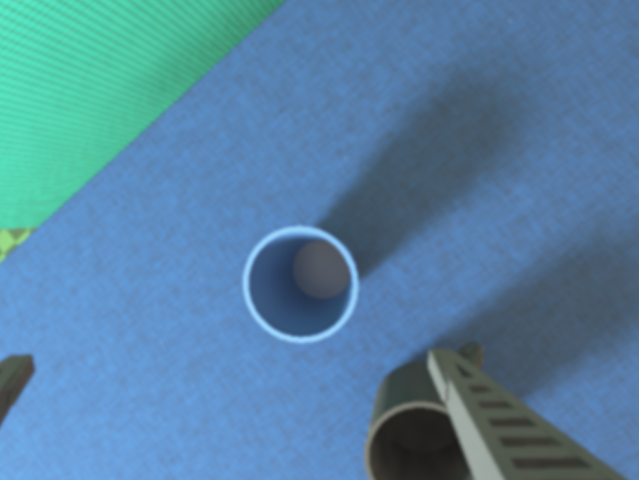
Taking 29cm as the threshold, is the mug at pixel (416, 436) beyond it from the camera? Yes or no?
Yes.
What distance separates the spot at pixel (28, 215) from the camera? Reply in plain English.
The range from the camera to the spot at pixel (28, 215) is 106.3cm.
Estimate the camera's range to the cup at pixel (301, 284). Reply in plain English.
From the lens, the cup at pixel (301, 284) is about 50.8cm away.
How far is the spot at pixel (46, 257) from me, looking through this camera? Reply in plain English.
Seen from the camera, the spot at pixel (46, 257) lies at a depth of 54.3cm.
